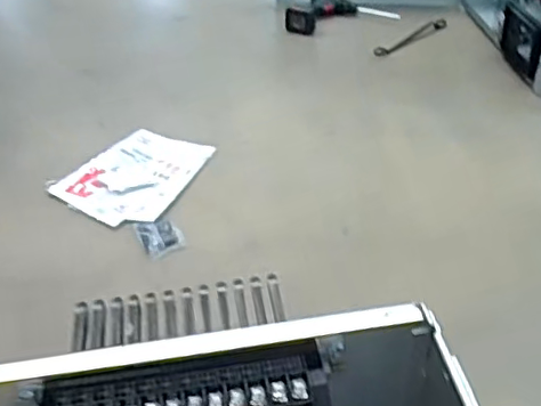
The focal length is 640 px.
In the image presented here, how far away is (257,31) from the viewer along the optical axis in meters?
1.919

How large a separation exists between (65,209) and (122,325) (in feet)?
3.495

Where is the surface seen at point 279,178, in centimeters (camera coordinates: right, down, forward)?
(1.7, -5.1, 131.8)

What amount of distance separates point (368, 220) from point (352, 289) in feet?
0.637

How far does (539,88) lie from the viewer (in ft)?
5.096

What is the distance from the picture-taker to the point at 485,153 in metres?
1.382

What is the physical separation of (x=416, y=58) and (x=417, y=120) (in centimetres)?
28.8

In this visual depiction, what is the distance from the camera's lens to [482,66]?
167.6cm

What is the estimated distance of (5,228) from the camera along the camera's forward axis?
4.171ft

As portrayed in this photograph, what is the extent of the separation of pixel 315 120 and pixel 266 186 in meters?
0.319

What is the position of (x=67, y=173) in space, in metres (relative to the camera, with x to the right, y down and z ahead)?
(-0.437, -0.063, 1.364)

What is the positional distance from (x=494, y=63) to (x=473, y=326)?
0.908 m

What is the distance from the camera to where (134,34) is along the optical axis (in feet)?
6.505

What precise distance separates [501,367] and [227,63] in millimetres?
1124

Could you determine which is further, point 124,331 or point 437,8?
point 437,8

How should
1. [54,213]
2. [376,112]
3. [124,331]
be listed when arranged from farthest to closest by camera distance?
[376,112] → [54,213] → [124,331]

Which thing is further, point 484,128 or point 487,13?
point 487,13

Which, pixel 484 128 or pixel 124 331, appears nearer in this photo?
pixel 124 331

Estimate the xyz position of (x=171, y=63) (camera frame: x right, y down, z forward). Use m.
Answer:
(-0.279, -0.395, 1.787)

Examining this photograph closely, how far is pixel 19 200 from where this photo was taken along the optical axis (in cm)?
132.4

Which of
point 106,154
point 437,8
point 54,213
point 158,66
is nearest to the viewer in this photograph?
point 54,213

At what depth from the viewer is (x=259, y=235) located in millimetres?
1147

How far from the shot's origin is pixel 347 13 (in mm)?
1922
